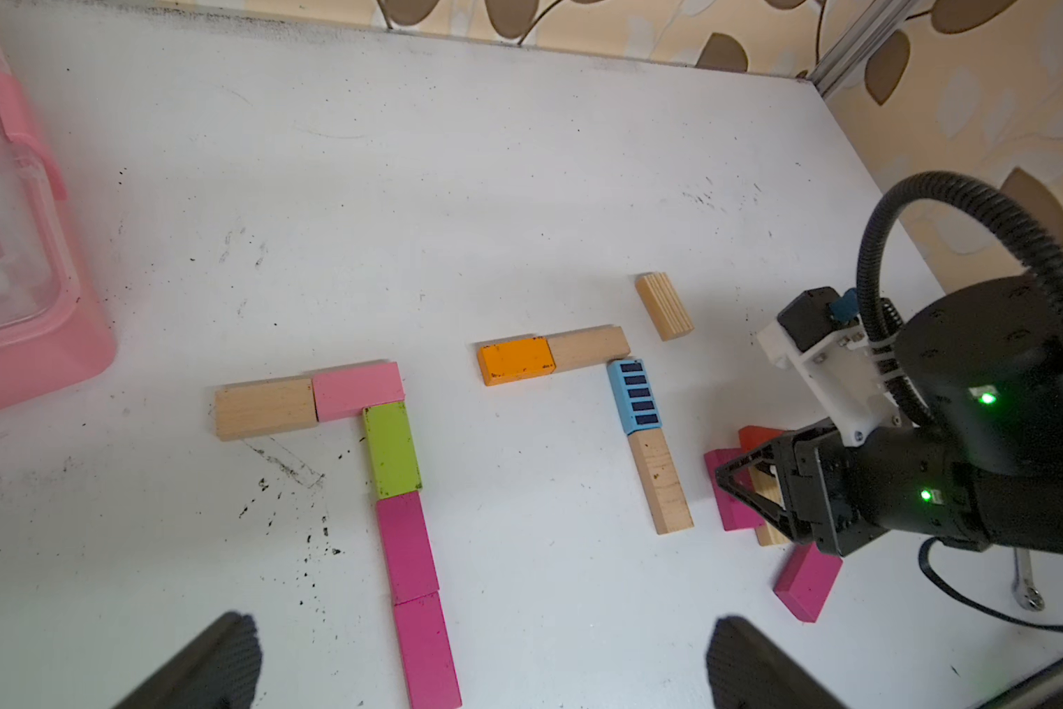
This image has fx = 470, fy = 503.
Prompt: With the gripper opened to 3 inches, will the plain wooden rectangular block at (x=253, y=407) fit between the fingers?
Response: Yes

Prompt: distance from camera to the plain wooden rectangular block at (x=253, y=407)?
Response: Around 12.0 inches

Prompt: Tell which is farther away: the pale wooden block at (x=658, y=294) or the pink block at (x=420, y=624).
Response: The pale wooden block

